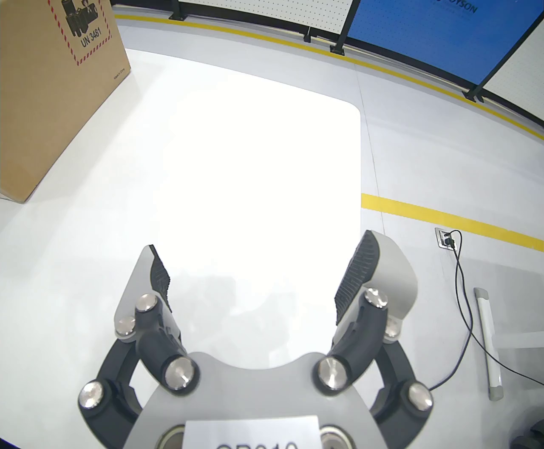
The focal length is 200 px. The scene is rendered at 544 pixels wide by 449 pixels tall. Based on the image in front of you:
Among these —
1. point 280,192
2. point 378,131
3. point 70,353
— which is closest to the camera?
point 70,353

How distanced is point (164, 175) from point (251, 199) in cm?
12.6

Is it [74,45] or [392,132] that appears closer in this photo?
[74,45]

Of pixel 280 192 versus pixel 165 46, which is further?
pixel 165 46

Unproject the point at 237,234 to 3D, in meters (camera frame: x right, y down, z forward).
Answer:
(-0.036, 0.011, 0.265)

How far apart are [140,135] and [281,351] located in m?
0.353

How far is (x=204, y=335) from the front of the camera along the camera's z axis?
0.213 m

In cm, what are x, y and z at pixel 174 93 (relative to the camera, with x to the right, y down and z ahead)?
(-16.4, -24.0, 35.9)

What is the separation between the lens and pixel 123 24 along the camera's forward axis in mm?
1576

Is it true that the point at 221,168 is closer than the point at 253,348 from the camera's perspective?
No

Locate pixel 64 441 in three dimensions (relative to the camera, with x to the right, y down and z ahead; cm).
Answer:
(-17.9, 19.0, 16.1)

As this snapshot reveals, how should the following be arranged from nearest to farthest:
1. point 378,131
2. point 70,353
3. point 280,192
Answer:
point 70,353 → point 280,192 → point 378,131

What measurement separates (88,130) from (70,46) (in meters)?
0.112

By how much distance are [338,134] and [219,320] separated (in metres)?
0.360

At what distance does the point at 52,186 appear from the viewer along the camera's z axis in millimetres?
255

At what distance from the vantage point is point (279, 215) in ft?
0.932

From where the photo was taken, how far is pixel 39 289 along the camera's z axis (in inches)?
8.17

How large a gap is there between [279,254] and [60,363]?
245mm

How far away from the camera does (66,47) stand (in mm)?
235

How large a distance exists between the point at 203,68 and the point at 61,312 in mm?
467

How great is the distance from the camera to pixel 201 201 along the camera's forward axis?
27.7 cm

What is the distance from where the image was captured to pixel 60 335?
196mm

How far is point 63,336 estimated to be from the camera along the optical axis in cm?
19.6
